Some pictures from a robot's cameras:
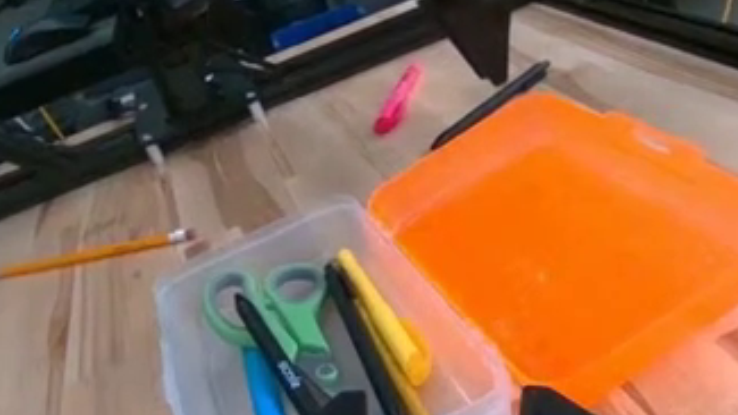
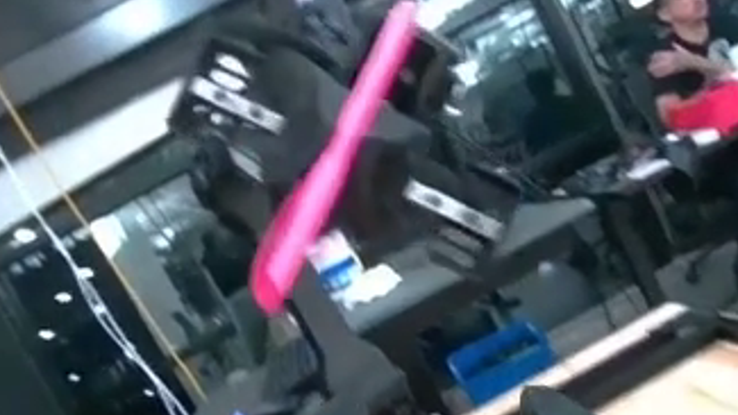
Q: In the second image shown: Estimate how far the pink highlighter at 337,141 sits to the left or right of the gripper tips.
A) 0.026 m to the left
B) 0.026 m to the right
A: A) 0.026 m to the left
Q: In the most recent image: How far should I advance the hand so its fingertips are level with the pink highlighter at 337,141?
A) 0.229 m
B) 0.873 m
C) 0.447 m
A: A) 0.229 m
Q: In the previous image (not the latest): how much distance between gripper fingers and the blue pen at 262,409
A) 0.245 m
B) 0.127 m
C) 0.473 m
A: A) 0.245 m
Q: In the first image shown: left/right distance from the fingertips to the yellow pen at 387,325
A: 0.003 m to the left
